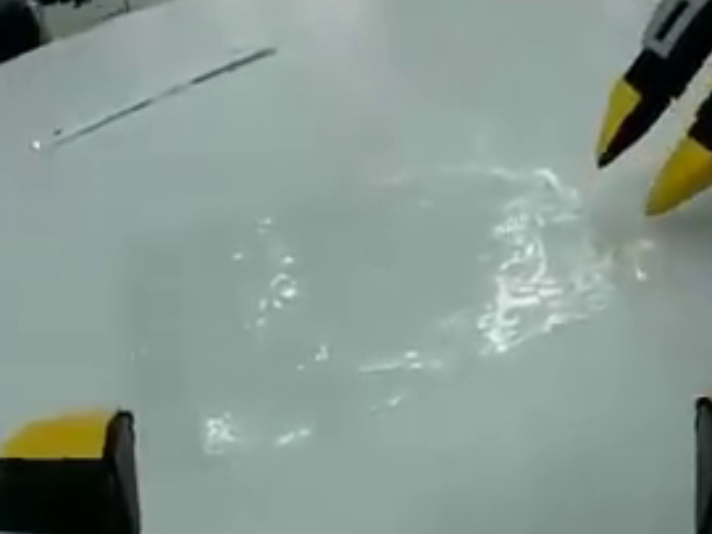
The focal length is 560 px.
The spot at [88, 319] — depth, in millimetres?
Looks like 275 millimetres.
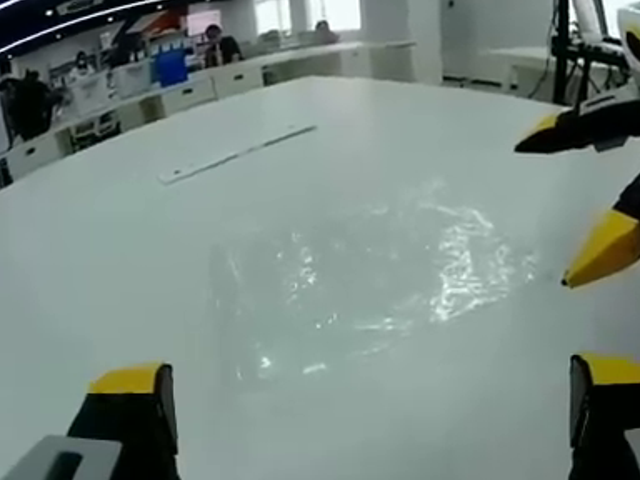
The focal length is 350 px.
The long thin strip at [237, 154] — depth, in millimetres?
Looks like 564 millimetres.
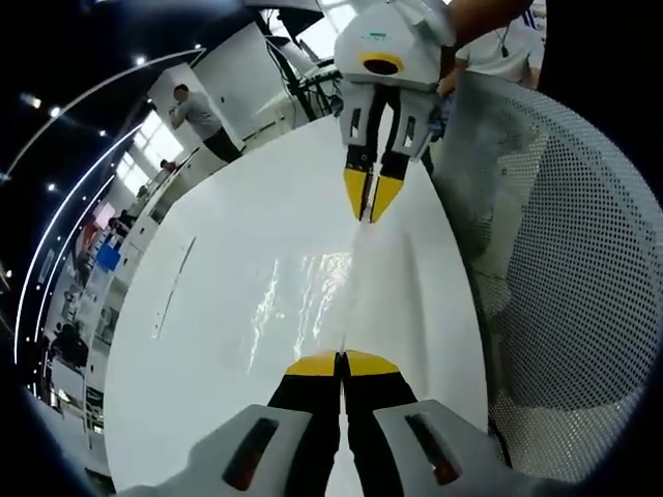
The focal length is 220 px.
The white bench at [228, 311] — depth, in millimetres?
Looks like 303 millimetres.
